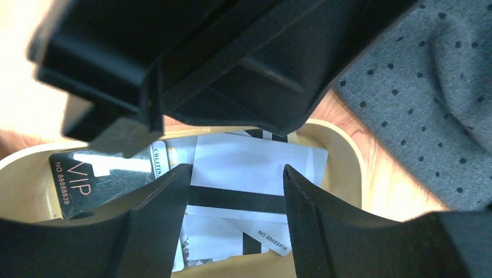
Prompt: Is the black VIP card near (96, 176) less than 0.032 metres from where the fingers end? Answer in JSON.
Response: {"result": false}

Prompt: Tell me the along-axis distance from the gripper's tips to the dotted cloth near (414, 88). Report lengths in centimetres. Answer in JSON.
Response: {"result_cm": 5.4}

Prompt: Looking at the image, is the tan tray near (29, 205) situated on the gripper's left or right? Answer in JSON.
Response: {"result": "left"}

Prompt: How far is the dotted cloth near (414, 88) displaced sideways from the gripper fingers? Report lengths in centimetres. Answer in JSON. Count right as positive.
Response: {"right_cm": 12.2}

